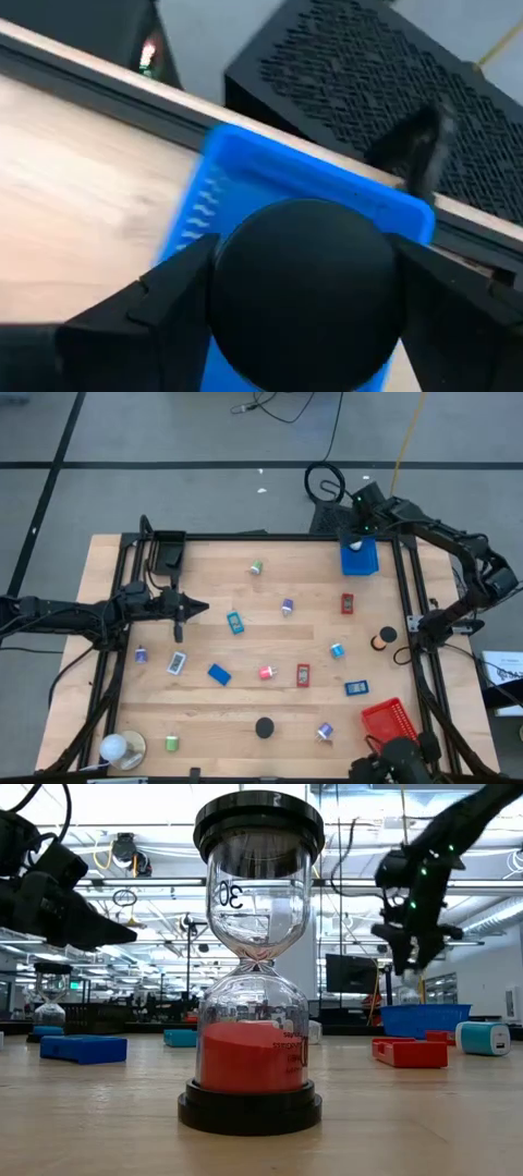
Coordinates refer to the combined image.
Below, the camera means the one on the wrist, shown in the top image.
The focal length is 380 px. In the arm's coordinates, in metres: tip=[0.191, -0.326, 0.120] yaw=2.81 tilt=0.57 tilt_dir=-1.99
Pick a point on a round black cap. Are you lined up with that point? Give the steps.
Round black cap: pixel (308, 287)
Going straight down, the gripper lands at: (298, 247)
Offset right in the image ≈ -0.001 m
Offset up in the image ≈ -0.010 m
Image right, in the arm's axes = (cos(yaw), sin(yaw)) = (cos(2.81), sin(2.81)) = (-0.946, 0.326)
Image up, in the arm's axes = (-sin(yaw), cos(yaw)) = (-0.326, -0.946)
Move = offset right × image right + offset up × image up = -0.001 × (-0.946, 0.326) + (-0.010) × (-0.326, -0.946) = (0.004, 0.009) m
Target = tip + move = (0.191, -0.326) + (0.004, 0.009) = (0.195, -0.317) m
Distance to move = √(0.004² + 0.009²) = 0.010 m
Lined up (within 0.02 m)? 0.010 < 0.02, so yes
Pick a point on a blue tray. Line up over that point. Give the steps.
Blue tray: pixel (239, 170)
Going straight down, the gripper lands at: (298, 247)
Offset right in the image ≈ -0.019 m
Offset up in the image ≈ 0.049 m
Image right, in the arm's axes = (cos(yaw), sin(yaw)) = (cos(2.81), sin(2.81)) = (-0.946, 0.326)
Image up, in the arm's axes = (-sin(yaw), cos(yaw)) = (-0.326, -0.946)
Move = offset right × image right + offset up × image up = -0.019 × (-0.946, 0.326) + 0.049 × (-0.326, -0.946) = (0.002, -0.053) m
Target = tip + move = (0.191, -0.326) + (0.002, -0.053) = (0.193, -0.379) m
Distance to move = √(0.002² + (-0.053)²) = 0.053 m
Lined up already (within 0.02 m)? 0.053 ≥ 0.02, so no
